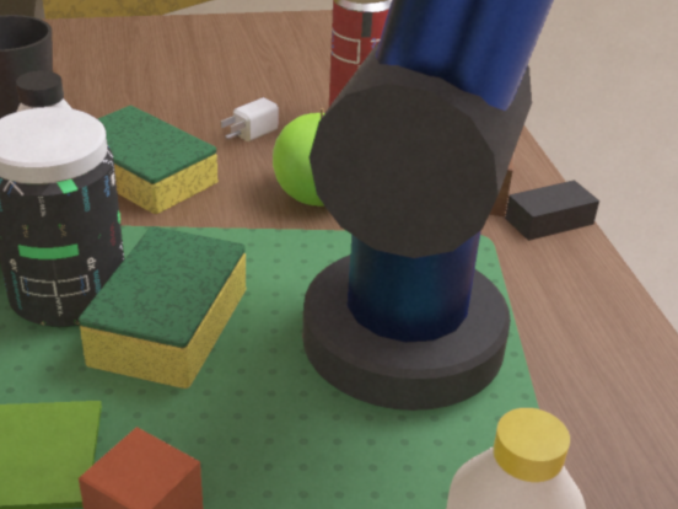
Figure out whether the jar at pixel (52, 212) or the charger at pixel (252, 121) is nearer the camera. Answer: The jar
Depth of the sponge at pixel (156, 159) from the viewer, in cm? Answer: Roughly 77.0 cm
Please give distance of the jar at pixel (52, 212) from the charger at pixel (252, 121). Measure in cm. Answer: Roughly 29.9 cm
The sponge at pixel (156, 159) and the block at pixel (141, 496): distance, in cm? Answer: Roughly 35.4 cm
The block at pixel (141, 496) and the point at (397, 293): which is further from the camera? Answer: The point at (397, 293)
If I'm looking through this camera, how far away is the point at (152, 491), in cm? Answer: Roughly 48.3 cm
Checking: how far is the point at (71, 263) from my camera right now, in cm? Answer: Roughly 61.6 cm
